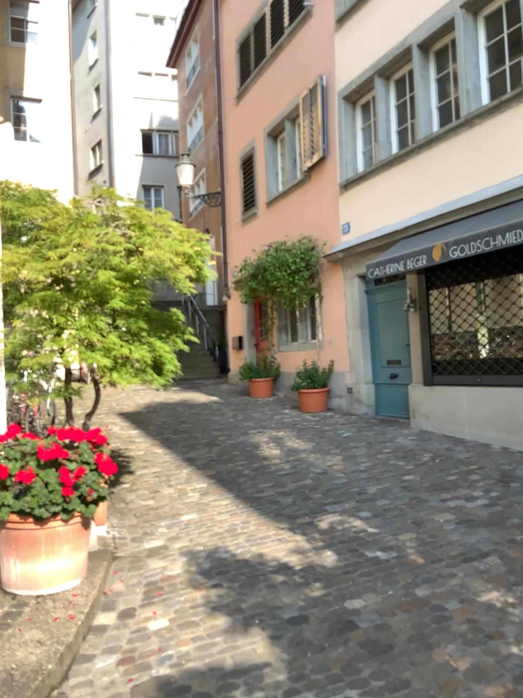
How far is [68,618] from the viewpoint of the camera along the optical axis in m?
2.70

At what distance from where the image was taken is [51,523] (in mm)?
2936

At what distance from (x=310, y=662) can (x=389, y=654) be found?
1.11ft

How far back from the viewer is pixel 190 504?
184 inches

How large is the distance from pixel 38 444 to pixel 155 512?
1745 mm

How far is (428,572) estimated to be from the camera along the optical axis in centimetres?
318

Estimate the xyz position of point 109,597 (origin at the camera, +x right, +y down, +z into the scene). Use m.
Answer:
(-0.82, 1.33, 3.08)

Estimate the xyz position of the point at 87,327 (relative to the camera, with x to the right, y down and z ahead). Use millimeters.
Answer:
(-1079, -122, 3553)

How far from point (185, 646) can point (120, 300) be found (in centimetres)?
199

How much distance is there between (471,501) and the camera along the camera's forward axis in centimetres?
434

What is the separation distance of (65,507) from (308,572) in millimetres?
1390

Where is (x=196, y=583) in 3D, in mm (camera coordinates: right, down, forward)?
(-370, 1315, 3213)

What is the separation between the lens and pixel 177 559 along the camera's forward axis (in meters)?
3.56

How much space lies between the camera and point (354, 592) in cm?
301

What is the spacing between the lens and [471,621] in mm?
2668

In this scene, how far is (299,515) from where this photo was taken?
429 centimetres
